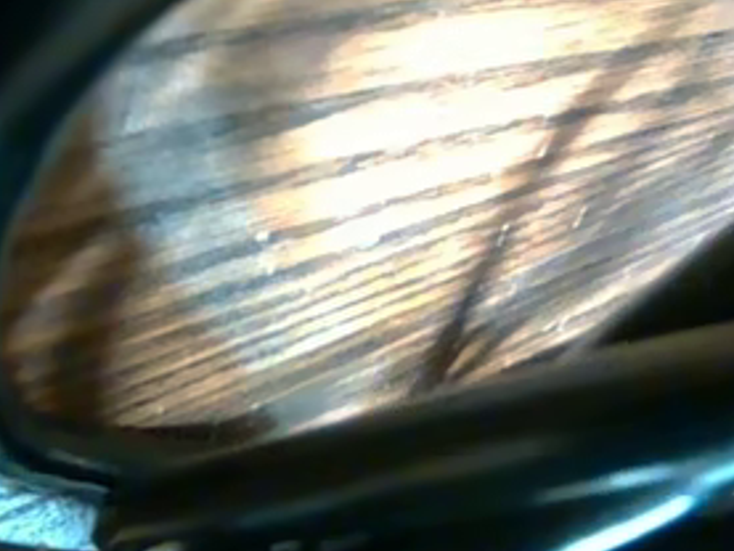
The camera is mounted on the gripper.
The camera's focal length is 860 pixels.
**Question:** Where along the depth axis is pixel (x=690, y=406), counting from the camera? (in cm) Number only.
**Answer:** 7.8

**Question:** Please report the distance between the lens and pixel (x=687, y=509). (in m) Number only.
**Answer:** 0.082

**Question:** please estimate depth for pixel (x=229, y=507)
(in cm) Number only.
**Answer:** 8.7

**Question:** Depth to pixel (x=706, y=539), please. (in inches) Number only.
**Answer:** 3.3

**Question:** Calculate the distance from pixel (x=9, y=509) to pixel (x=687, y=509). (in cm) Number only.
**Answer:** 6.7

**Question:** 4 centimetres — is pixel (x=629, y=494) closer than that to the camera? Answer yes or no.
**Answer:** No

